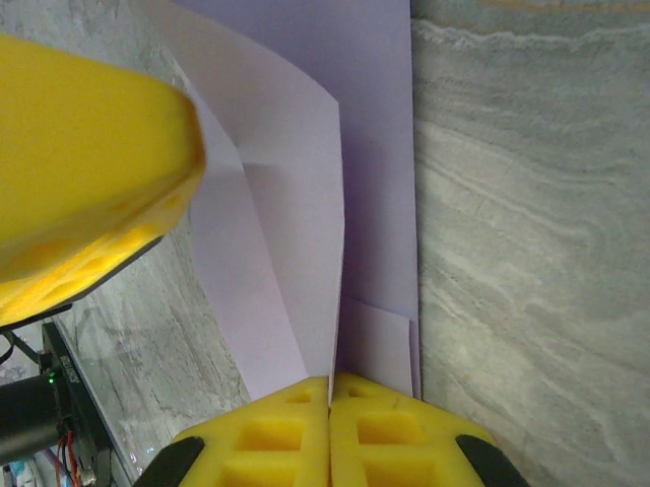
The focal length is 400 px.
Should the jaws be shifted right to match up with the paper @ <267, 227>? Nope
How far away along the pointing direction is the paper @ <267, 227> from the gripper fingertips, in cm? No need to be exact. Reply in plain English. Ignoring sideways offset, the paper @ <267, 227> is ahead of the fingertips along the approach axis by 3 centimetres.
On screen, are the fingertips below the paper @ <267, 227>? Yep.
